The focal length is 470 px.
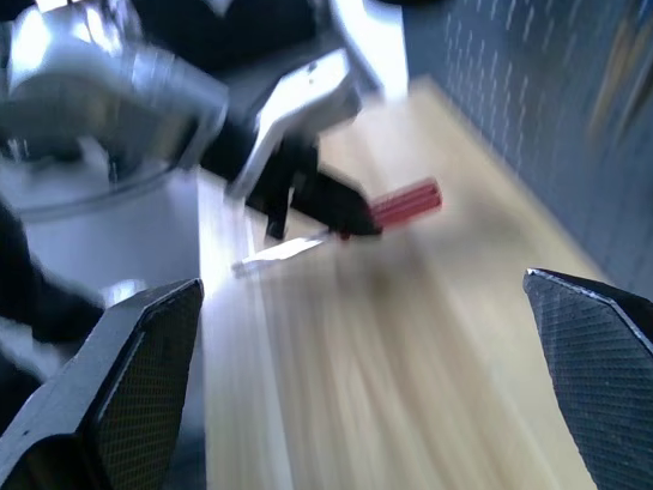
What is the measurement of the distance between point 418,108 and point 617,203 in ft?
0.93

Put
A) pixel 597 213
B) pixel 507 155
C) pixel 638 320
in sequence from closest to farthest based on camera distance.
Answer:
pixel 638 320 → pixel 597 213 → pixel 507 155

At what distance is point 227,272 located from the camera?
0.41 m

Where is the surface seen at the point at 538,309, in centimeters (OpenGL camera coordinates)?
(4.4, -1.4, -9.9)

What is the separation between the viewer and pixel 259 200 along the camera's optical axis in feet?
1.12

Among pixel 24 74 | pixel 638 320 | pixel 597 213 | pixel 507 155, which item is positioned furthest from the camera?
pixel 507 155

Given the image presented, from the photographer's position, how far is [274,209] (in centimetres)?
34.6

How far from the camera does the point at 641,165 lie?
26.6cm

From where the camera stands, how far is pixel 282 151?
31.8 centimetres

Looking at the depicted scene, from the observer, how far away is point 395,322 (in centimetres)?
33.8

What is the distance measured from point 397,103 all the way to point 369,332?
0.32 meters

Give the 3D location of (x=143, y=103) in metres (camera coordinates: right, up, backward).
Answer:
(-0.112, 0.086, -0.289)

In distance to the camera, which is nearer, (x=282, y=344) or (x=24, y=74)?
(x=24, y=74)

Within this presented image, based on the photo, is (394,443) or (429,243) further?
(429,243)

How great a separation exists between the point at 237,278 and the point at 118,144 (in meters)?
0.15

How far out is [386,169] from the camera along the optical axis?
1.537ft

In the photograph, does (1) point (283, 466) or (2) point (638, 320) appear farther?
(1) point (283, 466)

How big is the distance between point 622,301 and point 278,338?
0.968 feet

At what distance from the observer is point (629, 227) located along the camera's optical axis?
0.29 meters

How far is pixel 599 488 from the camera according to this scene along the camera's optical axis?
77 mm

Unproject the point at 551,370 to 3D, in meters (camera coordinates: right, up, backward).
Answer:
(0.045, -0.025, -0.094)

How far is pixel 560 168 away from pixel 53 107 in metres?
0.34

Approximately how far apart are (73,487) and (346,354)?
0.912 feet
